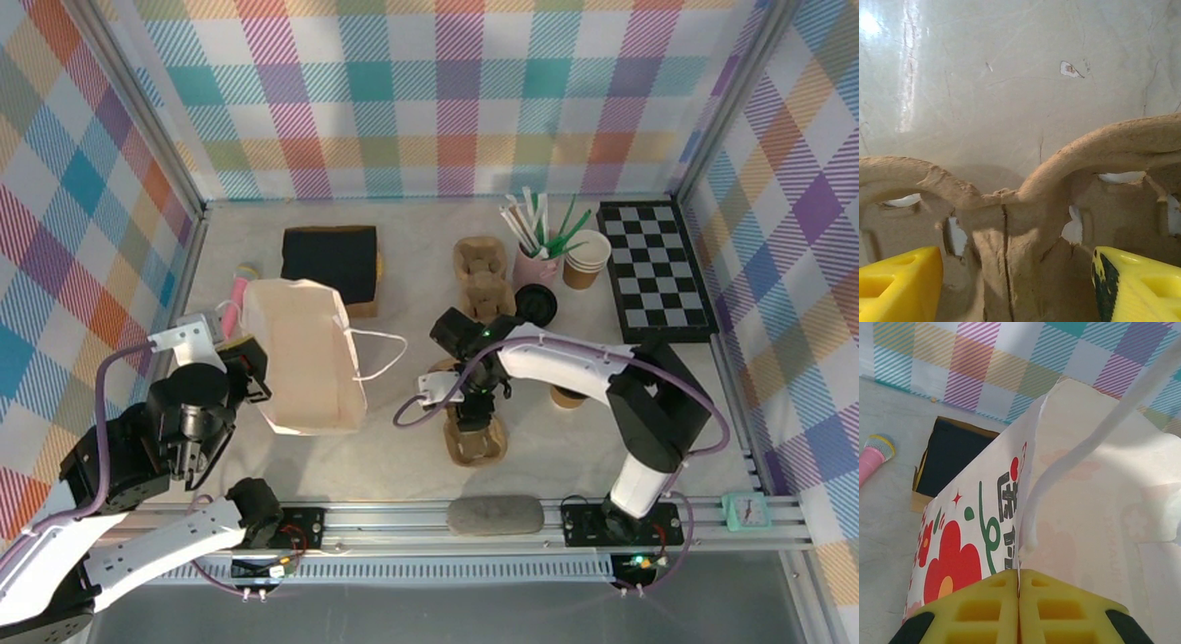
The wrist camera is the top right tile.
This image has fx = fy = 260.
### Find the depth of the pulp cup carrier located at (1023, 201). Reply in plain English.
3.4 inches or so.

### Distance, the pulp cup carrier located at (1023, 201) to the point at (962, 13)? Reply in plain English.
I'd say 3.3 inches.

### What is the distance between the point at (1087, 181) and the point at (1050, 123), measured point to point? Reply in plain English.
~1.3 inches

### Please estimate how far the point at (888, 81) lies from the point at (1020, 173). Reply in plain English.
Looks like 2.9 inches.

